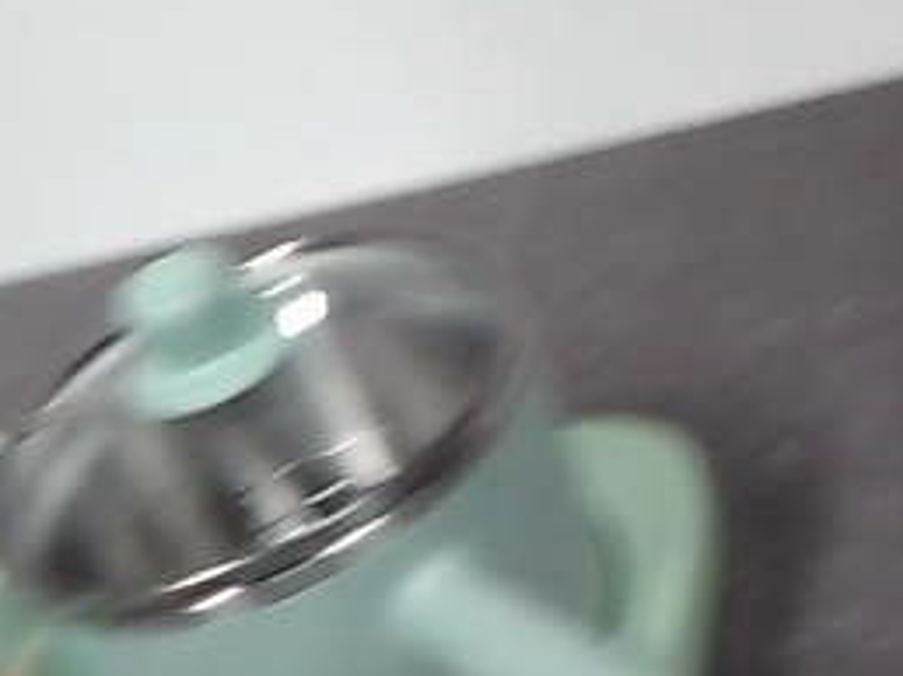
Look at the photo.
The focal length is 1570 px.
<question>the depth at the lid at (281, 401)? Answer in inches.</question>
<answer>roughly 16.4 inches</answer>
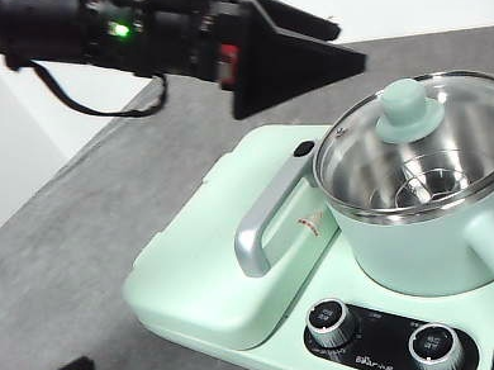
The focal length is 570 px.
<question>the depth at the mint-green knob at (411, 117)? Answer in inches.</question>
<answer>roughly 15.1 inches</answer>
